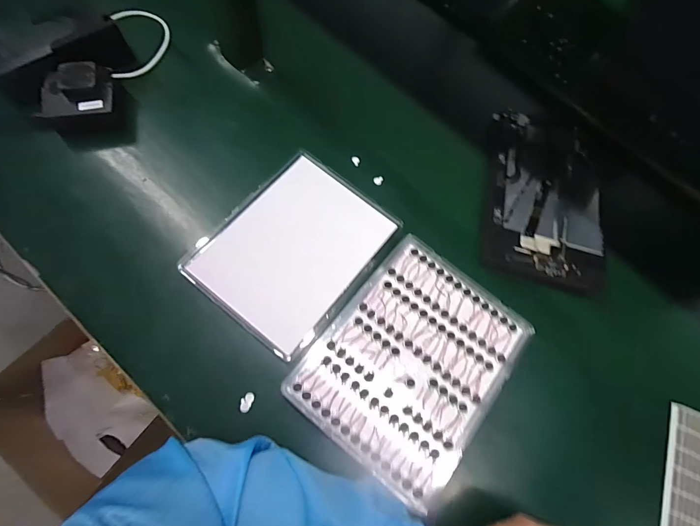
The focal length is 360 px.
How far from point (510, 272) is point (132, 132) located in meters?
0.509

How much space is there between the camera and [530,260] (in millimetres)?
424

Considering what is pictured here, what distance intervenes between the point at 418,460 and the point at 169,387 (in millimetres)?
259

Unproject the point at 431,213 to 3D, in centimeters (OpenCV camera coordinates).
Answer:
(10.7, -6.4, 46.3)

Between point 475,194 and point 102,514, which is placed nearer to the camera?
point 102,514

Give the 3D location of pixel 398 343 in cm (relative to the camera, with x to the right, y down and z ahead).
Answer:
(5.0, 8.2, 36.4)

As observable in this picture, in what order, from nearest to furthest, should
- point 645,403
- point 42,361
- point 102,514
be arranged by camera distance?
point 102,514 < point 645,403 < point 42,361

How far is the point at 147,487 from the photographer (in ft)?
0.896

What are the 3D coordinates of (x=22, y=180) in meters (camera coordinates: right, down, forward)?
(-0.520, -0.131, 0.569)

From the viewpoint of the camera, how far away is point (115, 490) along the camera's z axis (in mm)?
270

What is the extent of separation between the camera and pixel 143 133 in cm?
46.3

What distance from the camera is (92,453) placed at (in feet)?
2.461

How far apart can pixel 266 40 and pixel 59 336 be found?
0.764 meters

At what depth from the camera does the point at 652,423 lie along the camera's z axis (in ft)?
1.310

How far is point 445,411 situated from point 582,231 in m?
0.290

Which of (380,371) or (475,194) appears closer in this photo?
(380,371)

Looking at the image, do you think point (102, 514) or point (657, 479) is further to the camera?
point (657, 479)

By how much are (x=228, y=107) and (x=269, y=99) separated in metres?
0.058

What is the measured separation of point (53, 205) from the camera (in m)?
0.438

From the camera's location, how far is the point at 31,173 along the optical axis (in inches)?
23.80

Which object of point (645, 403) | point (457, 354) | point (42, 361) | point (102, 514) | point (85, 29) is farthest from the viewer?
point (42, 361)

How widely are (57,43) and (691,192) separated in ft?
2.819

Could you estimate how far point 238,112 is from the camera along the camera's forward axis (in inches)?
19.85
